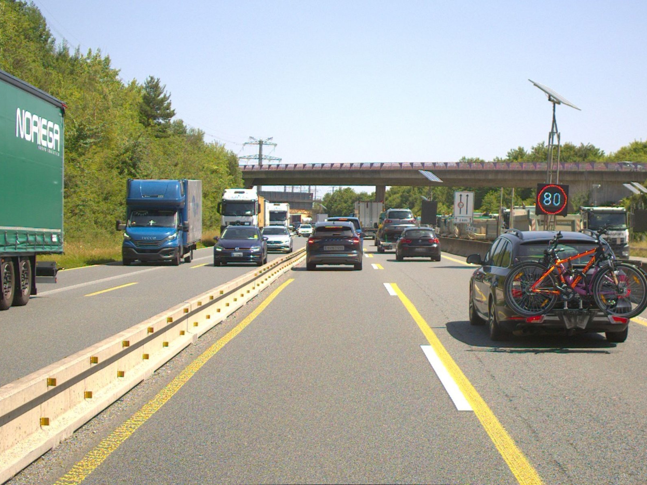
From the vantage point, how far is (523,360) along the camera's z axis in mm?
15680

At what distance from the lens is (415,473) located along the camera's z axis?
8.58 metres

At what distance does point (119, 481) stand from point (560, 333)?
8.97 m

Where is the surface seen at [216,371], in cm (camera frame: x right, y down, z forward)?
(-110, 132, 1430)

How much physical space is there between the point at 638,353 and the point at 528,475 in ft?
26.7

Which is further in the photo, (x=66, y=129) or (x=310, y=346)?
(x=66, y=129)

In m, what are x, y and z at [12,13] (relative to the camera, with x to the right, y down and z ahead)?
(-17.04, -12.50, 76.12)

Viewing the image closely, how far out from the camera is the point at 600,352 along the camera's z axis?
1649 cm

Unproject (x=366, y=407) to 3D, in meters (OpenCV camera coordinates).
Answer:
(0.36, 1.36, 11.45)

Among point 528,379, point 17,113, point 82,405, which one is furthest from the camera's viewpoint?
point 17,113

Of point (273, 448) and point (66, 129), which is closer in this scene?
point (273, 448)

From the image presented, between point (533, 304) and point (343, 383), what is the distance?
3.94m

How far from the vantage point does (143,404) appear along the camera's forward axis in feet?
37.8

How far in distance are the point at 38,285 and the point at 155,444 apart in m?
16.2

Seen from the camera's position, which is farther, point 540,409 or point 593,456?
point 540,409

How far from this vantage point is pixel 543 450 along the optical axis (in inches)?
376

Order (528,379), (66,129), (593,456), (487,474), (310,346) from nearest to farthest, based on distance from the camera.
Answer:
(487,474) → (593,456) → (528,379) → (310,346) → (66,129)

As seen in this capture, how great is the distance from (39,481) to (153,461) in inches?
37.0

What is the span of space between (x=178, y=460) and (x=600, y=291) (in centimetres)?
852

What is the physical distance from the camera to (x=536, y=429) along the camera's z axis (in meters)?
10.4

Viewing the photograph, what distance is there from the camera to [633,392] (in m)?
12.7

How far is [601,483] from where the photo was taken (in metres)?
8.41

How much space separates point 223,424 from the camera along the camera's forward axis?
10.5 metres
